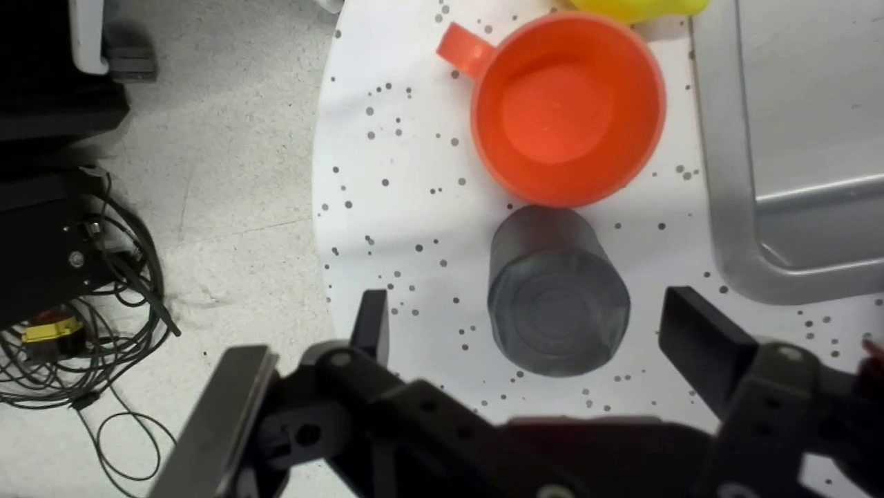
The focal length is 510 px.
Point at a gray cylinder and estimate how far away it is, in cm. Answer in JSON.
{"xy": [556, 289], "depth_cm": 14.6}
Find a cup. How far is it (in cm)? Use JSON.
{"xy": [569, 95], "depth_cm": 18.6}
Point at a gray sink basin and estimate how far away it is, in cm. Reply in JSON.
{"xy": [787, 52], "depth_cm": 23.0}
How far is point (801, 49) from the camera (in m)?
0.229
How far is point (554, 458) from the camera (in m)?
0.084
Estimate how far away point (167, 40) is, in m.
0.764
